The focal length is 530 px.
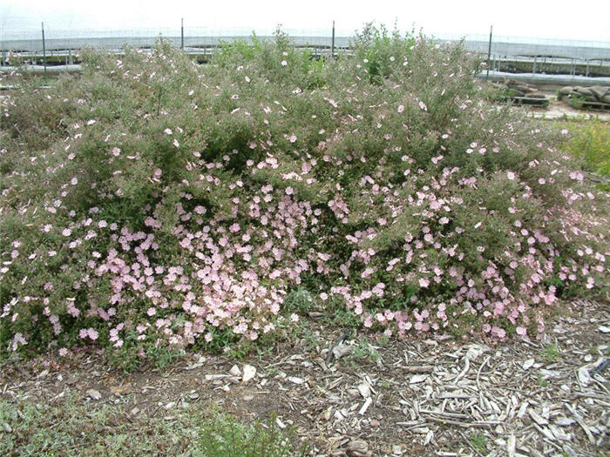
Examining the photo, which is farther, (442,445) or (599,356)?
(599,356)

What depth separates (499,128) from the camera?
4125 millimetres

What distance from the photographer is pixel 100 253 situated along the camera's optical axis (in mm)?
3393

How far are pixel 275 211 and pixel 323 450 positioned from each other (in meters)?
1.82

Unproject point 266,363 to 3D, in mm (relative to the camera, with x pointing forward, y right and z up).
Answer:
(3035, -222, -775)

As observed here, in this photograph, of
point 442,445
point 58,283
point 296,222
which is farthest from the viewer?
point 296,222

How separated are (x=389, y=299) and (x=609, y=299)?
1.71 m

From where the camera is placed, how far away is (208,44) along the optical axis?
1380 centimetres

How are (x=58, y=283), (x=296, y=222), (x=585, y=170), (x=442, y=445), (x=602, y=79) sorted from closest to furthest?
(x=442, y=445) → (x=58, y=283) → (x=296, y=222) → (x=585, y=170) → (x=602, y=79)

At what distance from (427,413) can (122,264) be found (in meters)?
2.02

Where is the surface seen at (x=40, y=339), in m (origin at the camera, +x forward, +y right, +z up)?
(3.22, -1.61, -0.68)

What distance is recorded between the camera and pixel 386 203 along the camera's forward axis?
12.5 ft

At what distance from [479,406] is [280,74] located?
3.81 metres

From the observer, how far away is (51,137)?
16.4 feet

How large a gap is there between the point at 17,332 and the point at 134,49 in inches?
150

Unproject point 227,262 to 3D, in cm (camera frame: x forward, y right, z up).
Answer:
(353, -51, -23)

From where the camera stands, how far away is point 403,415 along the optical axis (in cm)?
268

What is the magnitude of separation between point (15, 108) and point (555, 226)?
524cm

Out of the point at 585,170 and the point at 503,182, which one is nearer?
the point at 503,182

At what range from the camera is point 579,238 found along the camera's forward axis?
4004mm

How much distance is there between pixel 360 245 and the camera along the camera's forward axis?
3.62 m

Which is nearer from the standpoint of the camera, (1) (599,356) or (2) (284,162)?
(1) (599,356)

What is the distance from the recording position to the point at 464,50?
472cm
